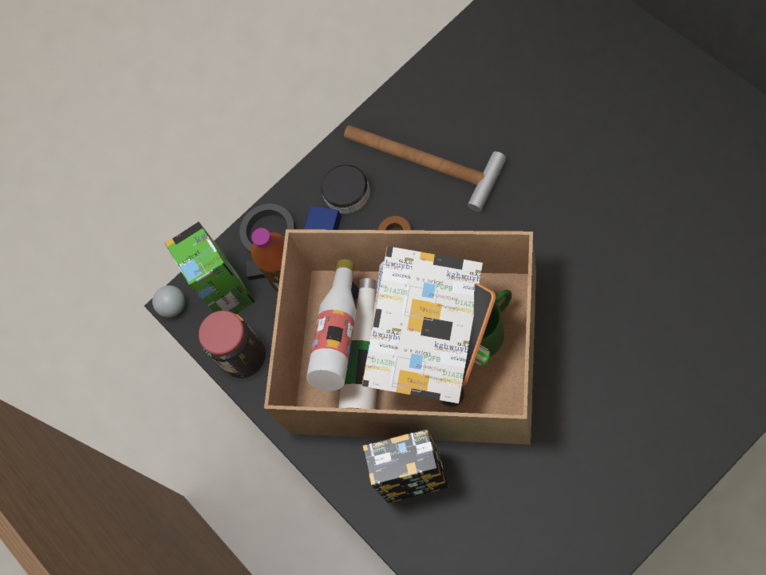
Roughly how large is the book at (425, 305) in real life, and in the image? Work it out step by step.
True span ≈ 21.9 cm
Edges: (410, 394), (434, 254)
Span in the image = √((434 - 410)² + (394 - 254)²) = 142 px
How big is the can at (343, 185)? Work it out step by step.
True span ≈ 8.8 cm
Edges: (335, 168), (356, 211)
Span in the image = √((356 - 335)² + (211 - 168)²) = 48 px
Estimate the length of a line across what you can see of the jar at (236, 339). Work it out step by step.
True span ≈ 7.9 cm
Edges: (215, 361), (249, 326)
Span in the image = √((249 - 215)² + (361 - 326)²) = 49 px
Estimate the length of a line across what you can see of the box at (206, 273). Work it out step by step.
True span ≈ 7.4 cm
Edges: (189, 285), (228, 260)
Span in the image = √((228 - 189)² + (285 - 260)²) = 46 px
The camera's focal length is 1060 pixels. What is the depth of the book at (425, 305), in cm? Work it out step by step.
Distance = focal length × true span / span in the image = 1060 × 21.9 / 142 = 163.5 cm
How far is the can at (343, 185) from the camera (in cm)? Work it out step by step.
Distance = focal length × true span / span in the image = 1060 × 8.8 / 48 = 194.3 cm
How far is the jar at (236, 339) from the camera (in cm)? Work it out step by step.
Distance = focal length × true span / span in the image = 1060 × 7.9 / 49 = 170.9 cm
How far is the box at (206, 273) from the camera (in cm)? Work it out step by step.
Distance = focal length × true span / span in the image = 1060 × 7.4 / 46 = 170.5 cm
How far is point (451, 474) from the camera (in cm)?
171.9
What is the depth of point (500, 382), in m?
1.757
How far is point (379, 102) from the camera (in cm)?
199.0
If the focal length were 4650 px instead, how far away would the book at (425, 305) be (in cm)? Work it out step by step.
Distance = focal length × true span / span in the image = 4650 × 21.9 / 142 = 717.1 cm
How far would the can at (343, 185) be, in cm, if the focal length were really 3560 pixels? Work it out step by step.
Distance = focal length × true span / span in the image = 3560 × 8.8 / 48 = 652.7 cm
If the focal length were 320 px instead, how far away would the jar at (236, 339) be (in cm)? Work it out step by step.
Distance = focal length × true span / span in the image = 320 × 7.9 / 49 = 51.6 cm
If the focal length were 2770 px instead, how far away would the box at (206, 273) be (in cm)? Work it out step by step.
Distance = focal length × true span / span in the image = 2770 × 7.4 / 46 = 445.6 cm
